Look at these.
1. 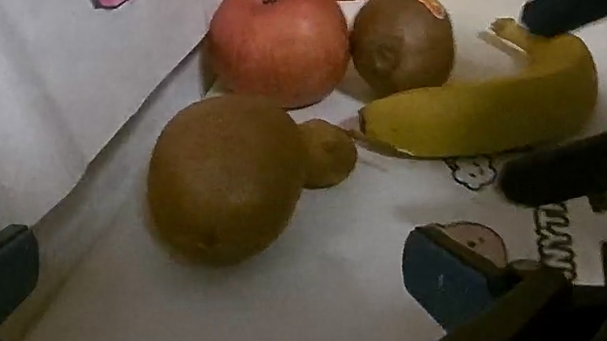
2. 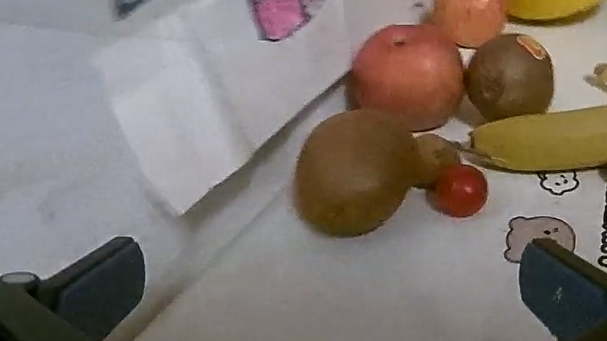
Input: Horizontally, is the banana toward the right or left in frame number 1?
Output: right
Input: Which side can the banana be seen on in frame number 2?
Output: right
